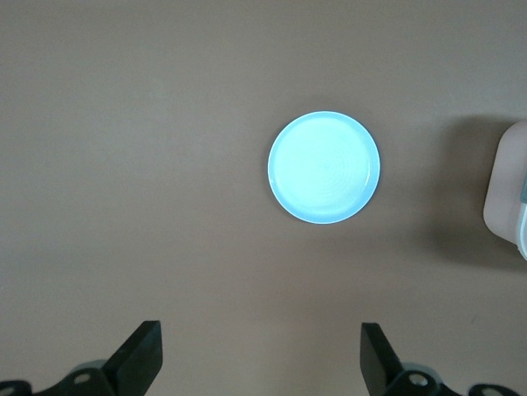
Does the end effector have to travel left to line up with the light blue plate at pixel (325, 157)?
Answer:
No
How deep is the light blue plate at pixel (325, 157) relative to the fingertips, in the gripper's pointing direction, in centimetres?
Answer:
42.2 centimetres in the pointing direction.
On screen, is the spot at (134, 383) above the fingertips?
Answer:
No.
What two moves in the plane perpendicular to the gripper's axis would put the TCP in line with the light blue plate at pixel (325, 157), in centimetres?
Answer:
Move 8.2 centimetres to the right and 12.0 centimetres up.
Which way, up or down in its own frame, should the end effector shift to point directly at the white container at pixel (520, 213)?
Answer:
For pointing at the white container at pixel (520, 213), the required vertical shift in gripper coordinates is up.
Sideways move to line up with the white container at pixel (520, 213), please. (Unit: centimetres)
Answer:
32.5 centimetres to the right, more or less.
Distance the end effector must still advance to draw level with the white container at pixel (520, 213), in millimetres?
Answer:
283 millimetres.
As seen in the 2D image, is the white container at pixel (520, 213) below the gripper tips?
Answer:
No.
